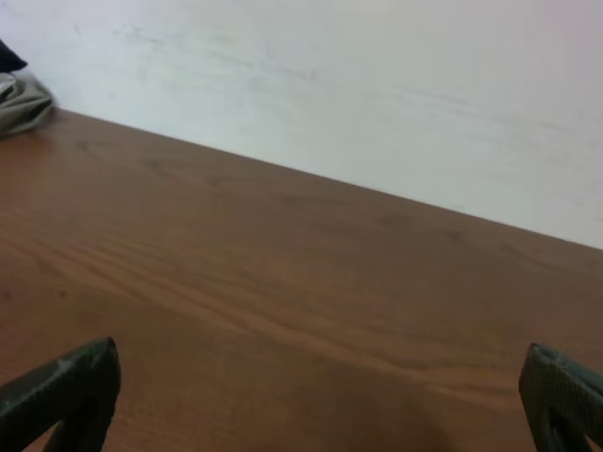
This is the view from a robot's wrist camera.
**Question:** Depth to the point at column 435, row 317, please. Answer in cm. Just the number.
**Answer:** 37.9

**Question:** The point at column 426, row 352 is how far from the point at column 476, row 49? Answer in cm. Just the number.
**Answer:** 37.1

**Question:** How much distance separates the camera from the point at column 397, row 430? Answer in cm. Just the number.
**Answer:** 27.3

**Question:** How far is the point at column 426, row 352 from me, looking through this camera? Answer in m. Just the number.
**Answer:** 0.339

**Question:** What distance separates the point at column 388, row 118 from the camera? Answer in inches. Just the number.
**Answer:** 21.7

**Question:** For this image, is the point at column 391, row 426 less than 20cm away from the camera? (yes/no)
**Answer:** no

